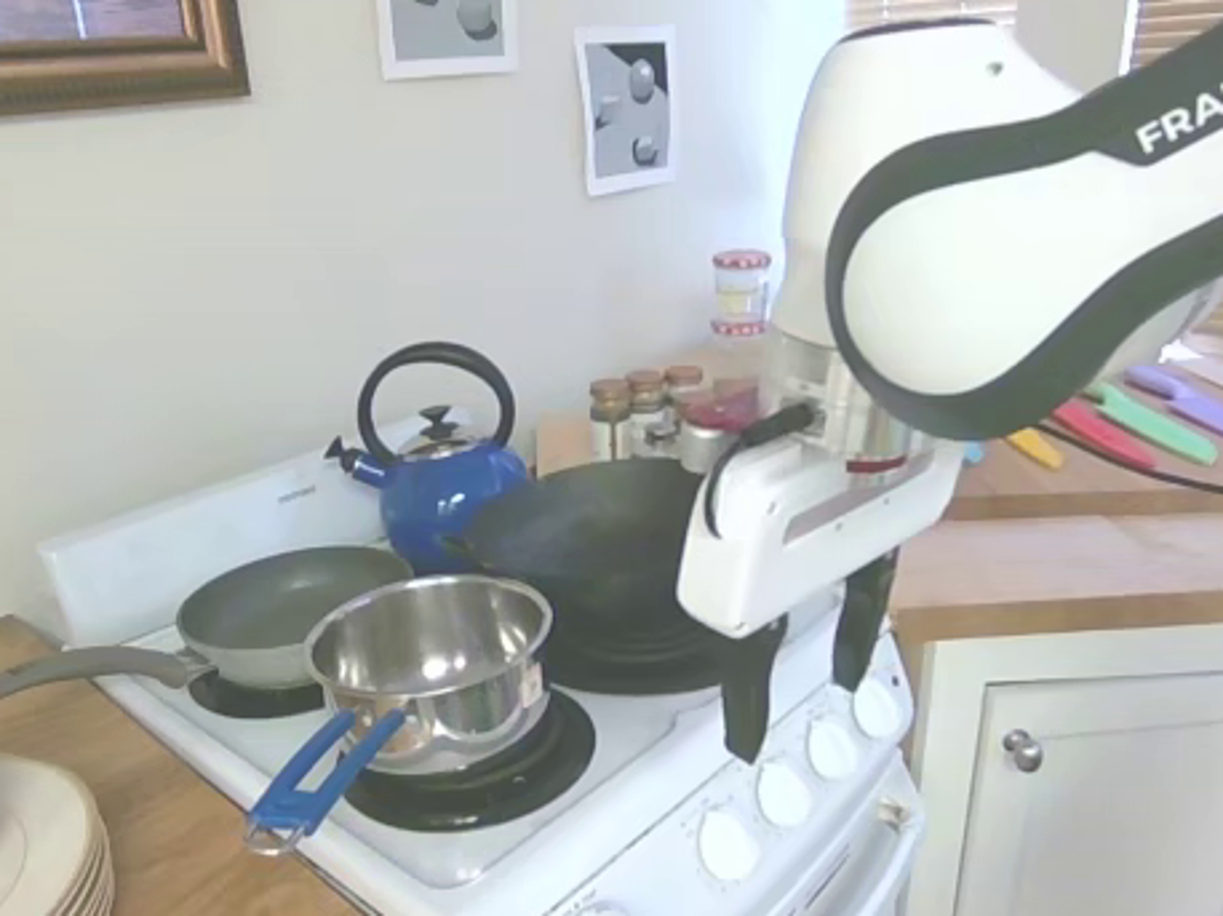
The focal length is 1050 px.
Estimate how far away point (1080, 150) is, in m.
0.302
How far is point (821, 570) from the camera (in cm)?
50.9
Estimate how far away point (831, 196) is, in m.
0.440
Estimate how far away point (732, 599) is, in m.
0.468
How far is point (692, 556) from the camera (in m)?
0.480
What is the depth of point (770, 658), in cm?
52.1
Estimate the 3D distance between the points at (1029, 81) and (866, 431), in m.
0.152
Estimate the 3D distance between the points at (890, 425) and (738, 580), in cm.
9.7
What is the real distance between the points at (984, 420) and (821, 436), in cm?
13.2
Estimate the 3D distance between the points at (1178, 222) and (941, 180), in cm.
6.7
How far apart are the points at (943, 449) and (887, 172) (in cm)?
24.5
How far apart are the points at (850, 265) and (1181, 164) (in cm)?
9.7
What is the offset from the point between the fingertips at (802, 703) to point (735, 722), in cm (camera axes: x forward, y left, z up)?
-2.5, 4.2, -0.5
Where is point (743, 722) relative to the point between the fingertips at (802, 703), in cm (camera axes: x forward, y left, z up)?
-3.0, 3.9, -0.4
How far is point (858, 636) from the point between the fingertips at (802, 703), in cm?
5.0
